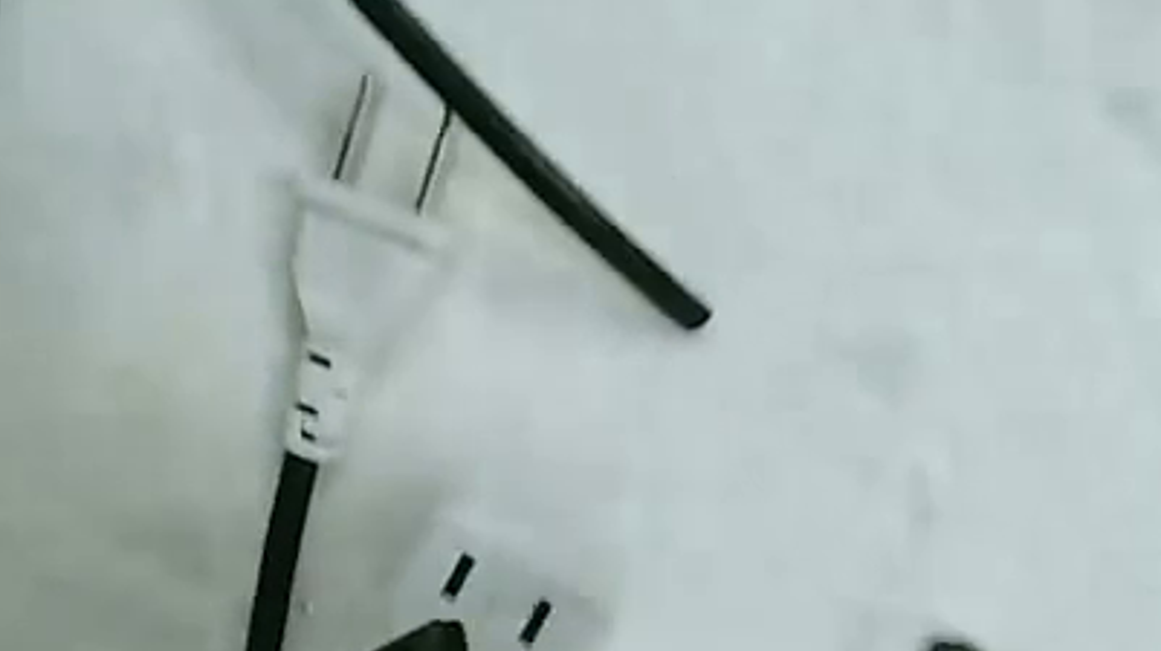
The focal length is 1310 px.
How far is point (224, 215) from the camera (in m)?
0.192
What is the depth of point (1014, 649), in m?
0.179
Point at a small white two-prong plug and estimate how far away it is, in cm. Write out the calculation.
Pixel: (369, 256)
Edges: (293, 266), (437, 273)
Apparent span = sqrt((437 - 293)^2 + (273 - 266)^2) = 144 px
Actual span: about 2.0 cm
Depth = focal length * actual span / apparent span = 1310 * 2.0 / 144 = 18.2 cm
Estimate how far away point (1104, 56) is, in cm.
17.1
